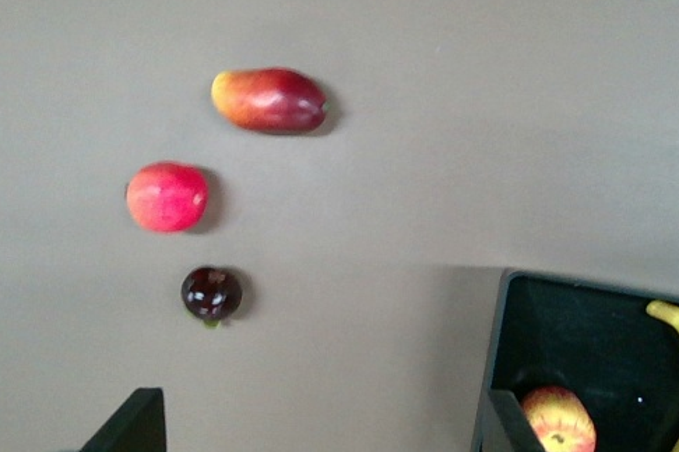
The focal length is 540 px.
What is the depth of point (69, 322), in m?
0.636
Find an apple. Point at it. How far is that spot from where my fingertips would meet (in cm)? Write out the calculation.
Where the fingertips would meet: pixel (324, 418), depth ~ 16.4 cm
Apple: pixel (168, 190), depth ~ 53.6 cm
Ahead = object depth - fingertip depth = 53.6 - 16.4 = 37.2 cm
Right of the fingertips ~ -17.8 cm
Down from the fingertips ~ -8.6 cm
Total distance = sqrt(ahead**2 + right**2 + down**2) = sqrt(37.2**2 + (-17.8)**2 + (-8.6)**2) = 42.1 cm
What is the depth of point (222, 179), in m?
0.597
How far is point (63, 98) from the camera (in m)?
0.625
